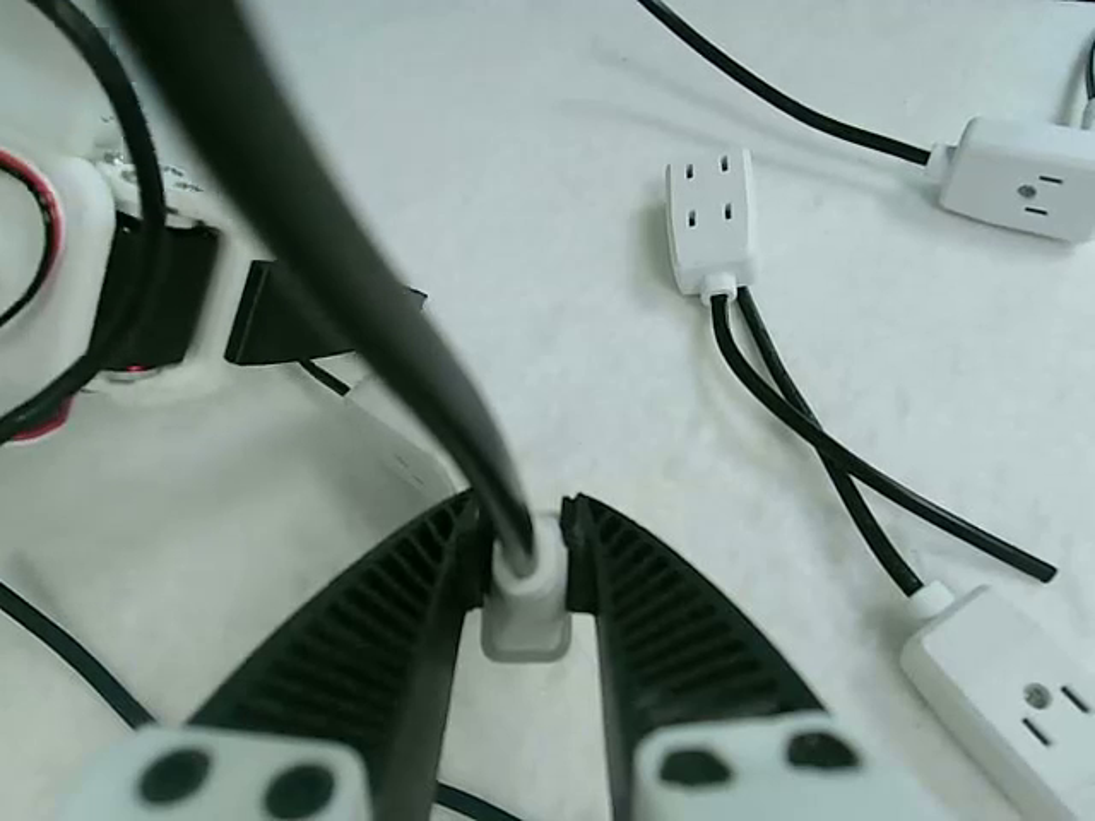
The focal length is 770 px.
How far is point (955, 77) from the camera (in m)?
0.308
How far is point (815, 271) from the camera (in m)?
0.262
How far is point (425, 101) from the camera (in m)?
0.336
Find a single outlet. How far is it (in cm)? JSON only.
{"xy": [1035, 180], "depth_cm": 24.6}
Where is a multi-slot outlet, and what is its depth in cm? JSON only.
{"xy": [710, 212], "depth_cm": 25.1}
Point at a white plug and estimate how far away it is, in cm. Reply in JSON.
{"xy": [522, 621], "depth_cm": 12.7}
